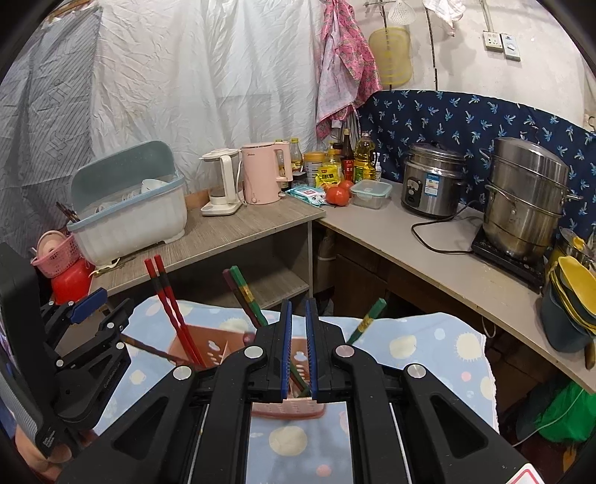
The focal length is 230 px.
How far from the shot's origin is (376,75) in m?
0.93

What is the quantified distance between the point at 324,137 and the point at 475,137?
0.78m

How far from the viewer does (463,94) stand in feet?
2.03

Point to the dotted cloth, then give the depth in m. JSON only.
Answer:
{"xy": [428, 346], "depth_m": 0.342}

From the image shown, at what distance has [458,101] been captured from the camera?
2.164 feet

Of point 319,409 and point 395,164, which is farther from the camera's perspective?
point 395,164

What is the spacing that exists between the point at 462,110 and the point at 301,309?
1176mm

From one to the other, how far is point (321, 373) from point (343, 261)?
92.0 cm

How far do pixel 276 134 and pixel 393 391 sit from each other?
111.0 centimetres

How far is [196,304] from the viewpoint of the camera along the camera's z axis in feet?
1.56

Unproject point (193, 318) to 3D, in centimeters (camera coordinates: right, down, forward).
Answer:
(-22.5, 14.4, 44.0)

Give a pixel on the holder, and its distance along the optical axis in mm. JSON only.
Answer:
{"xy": [220, 346], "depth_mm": 281}

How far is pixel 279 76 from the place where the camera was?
0.85 metres

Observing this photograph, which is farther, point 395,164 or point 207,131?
point 395,164

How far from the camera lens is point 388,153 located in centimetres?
115.2

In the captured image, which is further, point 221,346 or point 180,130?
point 180,130

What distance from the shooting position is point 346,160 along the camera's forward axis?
1038 mm

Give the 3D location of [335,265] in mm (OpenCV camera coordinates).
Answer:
(166, 69, 1066)

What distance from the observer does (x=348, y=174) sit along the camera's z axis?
104.6 cm
